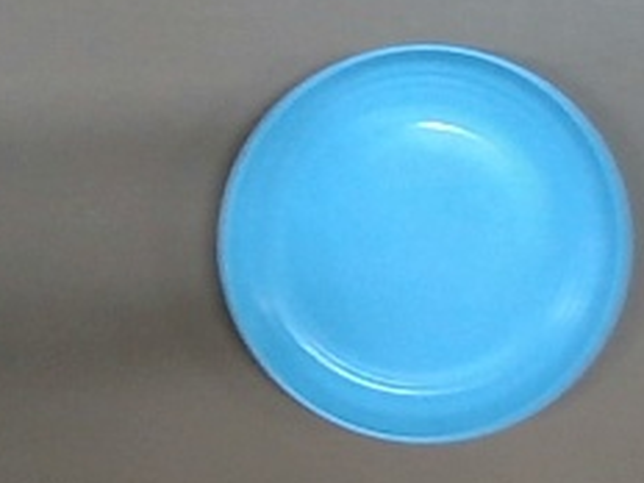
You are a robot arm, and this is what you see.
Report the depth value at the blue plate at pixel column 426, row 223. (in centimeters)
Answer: around 54.0 cm
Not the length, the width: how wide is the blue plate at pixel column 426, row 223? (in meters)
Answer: around 0.200 m
